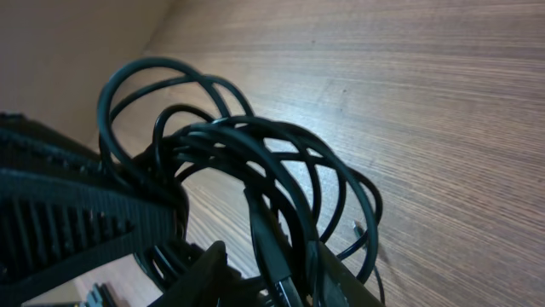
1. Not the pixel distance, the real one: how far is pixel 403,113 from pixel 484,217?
Looks like 127 mm.
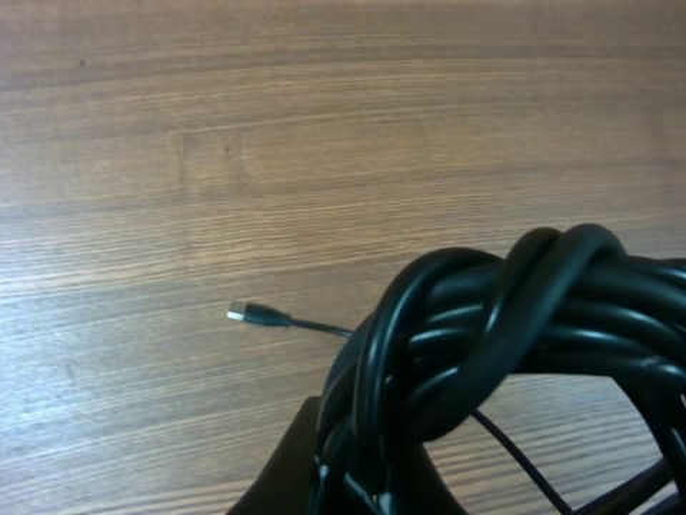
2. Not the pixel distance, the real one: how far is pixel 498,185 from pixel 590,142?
Looks like 94 mm.
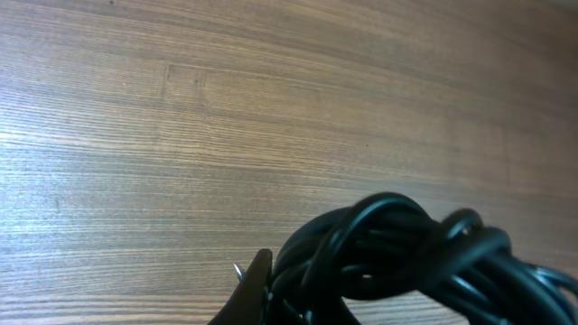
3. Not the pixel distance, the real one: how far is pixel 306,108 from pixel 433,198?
Looks like 198 mm.
